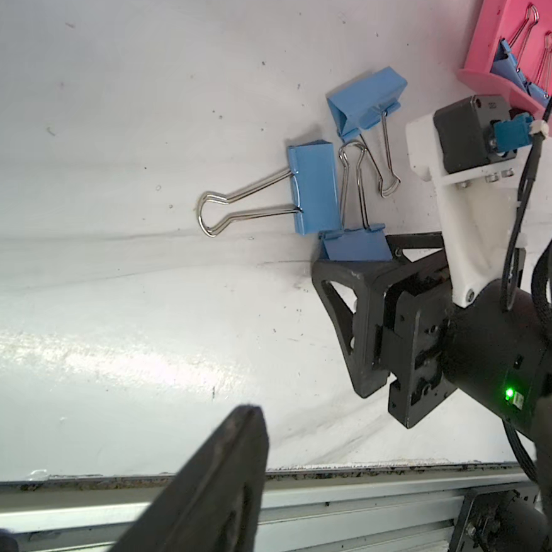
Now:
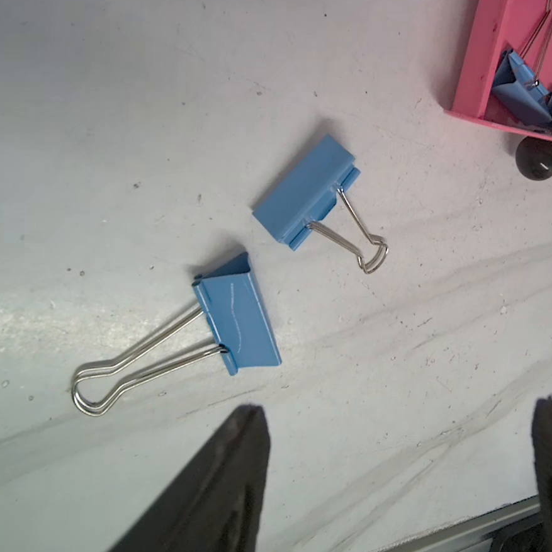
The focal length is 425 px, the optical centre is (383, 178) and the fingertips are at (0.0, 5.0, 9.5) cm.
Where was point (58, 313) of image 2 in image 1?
[201, 143]
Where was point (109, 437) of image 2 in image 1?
[213, 261]
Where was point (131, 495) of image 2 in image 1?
[216, 322]
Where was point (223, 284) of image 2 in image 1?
[310, 152]
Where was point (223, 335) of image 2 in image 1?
[301, 199]
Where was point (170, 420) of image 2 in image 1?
[252, 263]
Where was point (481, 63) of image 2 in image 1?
[488, 36]
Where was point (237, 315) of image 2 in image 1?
[315, 182]
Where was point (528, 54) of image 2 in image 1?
[513, 47]
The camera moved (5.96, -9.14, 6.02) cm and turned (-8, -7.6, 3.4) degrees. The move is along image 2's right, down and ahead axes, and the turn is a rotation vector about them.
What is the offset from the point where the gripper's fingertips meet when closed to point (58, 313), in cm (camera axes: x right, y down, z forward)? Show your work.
Match in image 1: (201, 143)
Lens distortion: small
With the camera's turn undone = (201, 143) rotated by (8, 7.6, -3.4) degrees = (258, 94)
Disparity in y = 94 − 313 = -219 px
Pixels from centre = 94 − 178 = -84 px
Depth = (focal length × move down − pixels from centre × move ahead) / disparity = (425 × (-9.14) − (-84) × 6.02) / (-219) = (-3884.5 − (-505.68)) / (-219) = -3378.82 / (-219) = 15.4 cm
Right of the camera ≈ -11.9 cm
Down from the camera ≈ 4.6 cm
Offset = (right, down, depth) − fingertips = (-11.9, 4.6, 15.4) − (0.0, 5.0, 9.5) = (-11.9, -0.4, 5.9) cm
Between the fingers? no
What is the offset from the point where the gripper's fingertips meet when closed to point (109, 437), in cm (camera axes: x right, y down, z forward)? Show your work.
Match in image 1: (213, 261)
Lens distortion: small
With the camera's turn undone = (213, 261) rotated by (8, 7.6, -3.4) degrees = (281, 206)
Disparity in y = 206 − 437 = -231 px
Pixels from centre = 206 − 178 = 28 px
Depth = (focal length × move down − pixels from centre × move ahead) / disparity = (425 × (-9.14) − 28 × 6.02) / (-231) = (-3884.5 − 168.56) / (-231) = -4053.06 / (-231) = 17.5 cm
Right of the camera ≈ -11.4 cm
Down from the camera ≈ 10.0 cm
Offset = (right, down, depth) − fingertips = (-11.4, 10.0, 17.5) − (0.0, 5.0, 9.5) = (-11.4, 5.0, 8.0) cm
Between the fingers? no
